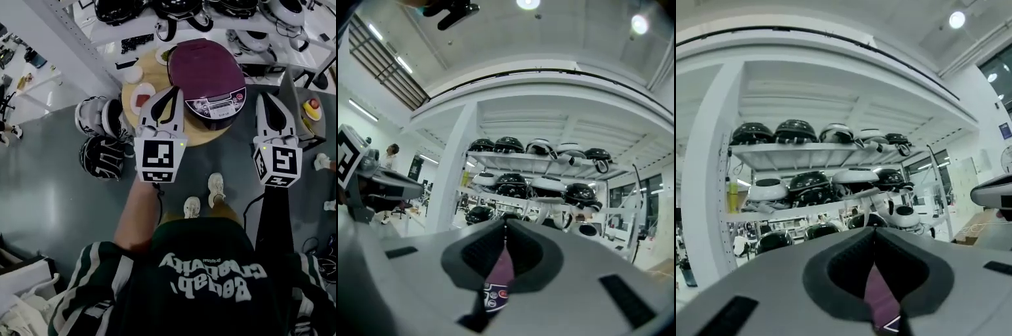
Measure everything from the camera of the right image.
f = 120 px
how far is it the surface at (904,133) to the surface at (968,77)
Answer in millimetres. 3330
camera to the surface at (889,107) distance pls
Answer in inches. 78.4
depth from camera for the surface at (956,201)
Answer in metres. 2.935
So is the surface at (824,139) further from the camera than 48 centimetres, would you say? yes
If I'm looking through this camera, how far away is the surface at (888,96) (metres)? 1.459
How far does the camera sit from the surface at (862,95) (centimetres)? 169.1
